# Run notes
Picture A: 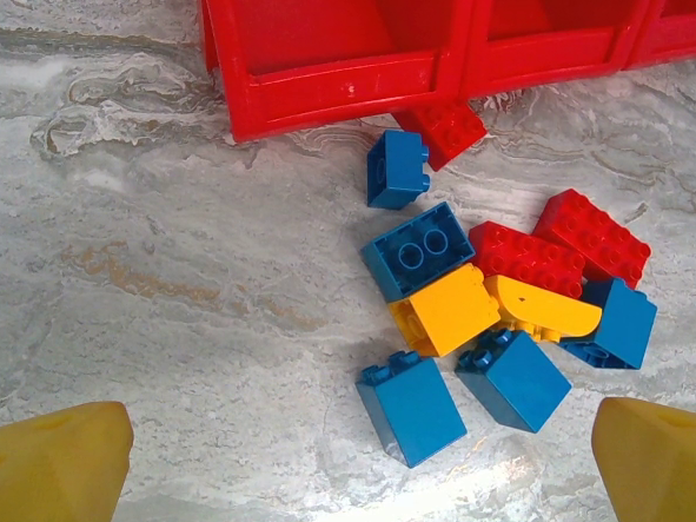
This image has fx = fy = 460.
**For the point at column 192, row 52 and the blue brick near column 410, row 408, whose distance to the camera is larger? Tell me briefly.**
The point at column 192, row 52.

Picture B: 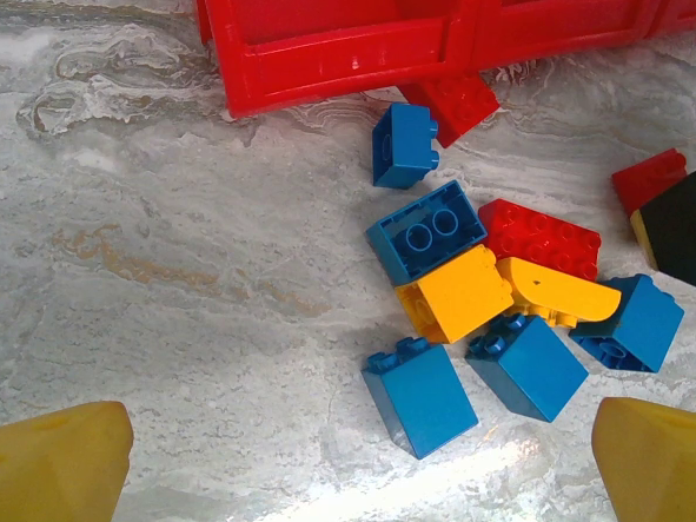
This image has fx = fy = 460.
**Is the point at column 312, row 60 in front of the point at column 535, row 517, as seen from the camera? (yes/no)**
Yes

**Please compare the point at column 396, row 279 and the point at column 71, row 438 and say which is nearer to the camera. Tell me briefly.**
That's the point at column 71, row 438.

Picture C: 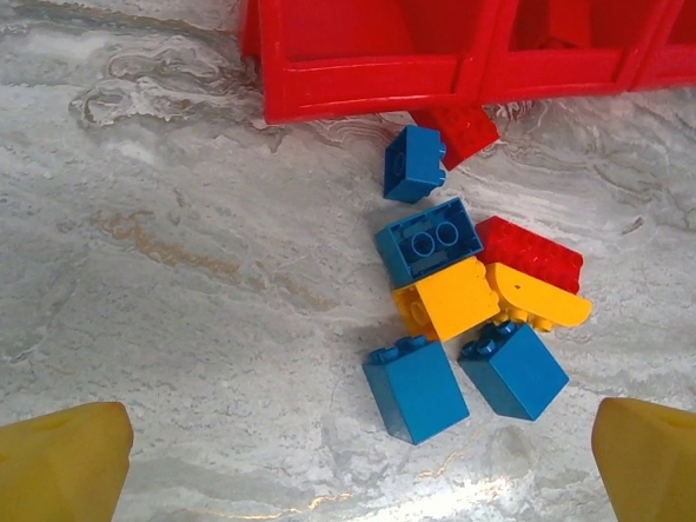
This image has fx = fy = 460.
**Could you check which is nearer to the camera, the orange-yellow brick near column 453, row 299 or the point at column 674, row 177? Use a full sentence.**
The nearer one is the orange-yellow brick near column 453, row 299.

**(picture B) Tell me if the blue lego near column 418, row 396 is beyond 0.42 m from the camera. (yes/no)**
No

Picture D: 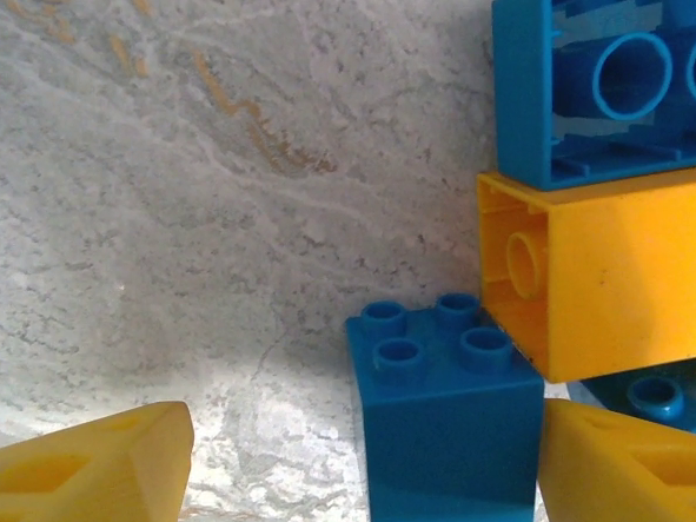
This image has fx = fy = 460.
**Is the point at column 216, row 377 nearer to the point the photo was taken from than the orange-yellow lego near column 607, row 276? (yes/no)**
No

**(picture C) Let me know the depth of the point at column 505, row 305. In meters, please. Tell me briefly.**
Looks like 0.24 m.

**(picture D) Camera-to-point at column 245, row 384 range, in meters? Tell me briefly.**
It's roughly 0.11 m from the lens.

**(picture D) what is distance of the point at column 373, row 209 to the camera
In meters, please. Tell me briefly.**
The point at column 373, row 209 sits about 0.10 m away.

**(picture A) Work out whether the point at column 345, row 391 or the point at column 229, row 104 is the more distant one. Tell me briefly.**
The point at column 345, row 391 is more distant.

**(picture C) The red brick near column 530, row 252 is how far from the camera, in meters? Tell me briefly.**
Roughly 0.26 m.

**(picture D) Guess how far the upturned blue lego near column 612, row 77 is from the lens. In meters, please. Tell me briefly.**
0.08 m from the camera.

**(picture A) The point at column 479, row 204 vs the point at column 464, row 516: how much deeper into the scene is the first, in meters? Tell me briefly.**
by 0.04 m

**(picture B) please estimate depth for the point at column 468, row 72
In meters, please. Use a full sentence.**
The camera is 0.23 m from the point at column 468, row 72.

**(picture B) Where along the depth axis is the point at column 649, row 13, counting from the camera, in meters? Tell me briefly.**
It's about 0.25 m away.

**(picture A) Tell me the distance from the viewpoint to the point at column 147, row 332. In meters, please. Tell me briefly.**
0.21 m or so.

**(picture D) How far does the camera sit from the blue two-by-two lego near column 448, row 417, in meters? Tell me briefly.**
0.08 m, roughly.

